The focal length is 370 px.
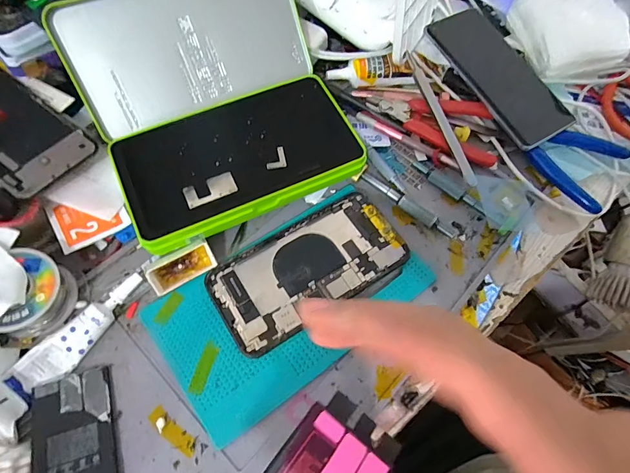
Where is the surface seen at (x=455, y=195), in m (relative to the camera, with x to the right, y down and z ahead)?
(0.124, -0.036, 0.322)

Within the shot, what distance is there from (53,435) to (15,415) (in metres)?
0.026

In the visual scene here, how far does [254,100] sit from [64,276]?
0.208 metres

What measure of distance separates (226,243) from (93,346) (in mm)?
117

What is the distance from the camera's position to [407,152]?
0.353 m

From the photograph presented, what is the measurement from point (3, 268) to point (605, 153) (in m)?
0.502

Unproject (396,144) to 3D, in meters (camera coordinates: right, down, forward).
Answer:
(0.079, -0.089, 0.354)

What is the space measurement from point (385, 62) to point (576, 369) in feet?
2.526

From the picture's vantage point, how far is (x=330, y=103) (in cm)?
31.8

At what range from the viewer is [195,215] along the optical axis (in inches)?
10.92

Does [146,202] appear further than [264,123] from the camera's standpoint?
No

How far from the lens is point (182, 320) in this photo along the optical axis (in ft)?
0.871

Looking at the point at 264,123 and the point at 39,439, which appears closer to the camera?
the point at 39,439

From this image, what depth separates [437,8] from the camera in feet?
1.275

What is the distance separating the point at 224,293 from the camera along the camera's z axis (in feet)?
0.887

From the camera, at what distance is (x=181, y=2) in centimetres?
29.5

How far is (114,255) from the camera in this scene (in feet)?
0.943

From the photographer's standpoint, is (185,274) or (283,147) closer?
(185,274)

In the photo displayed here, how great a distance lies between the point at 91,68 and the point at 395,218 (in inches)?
10.74

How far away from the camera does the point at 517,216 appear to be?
32.3 centimetres

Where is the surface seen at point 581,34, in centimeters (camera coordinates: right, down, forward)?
(26.9, -20.4, 36.9)
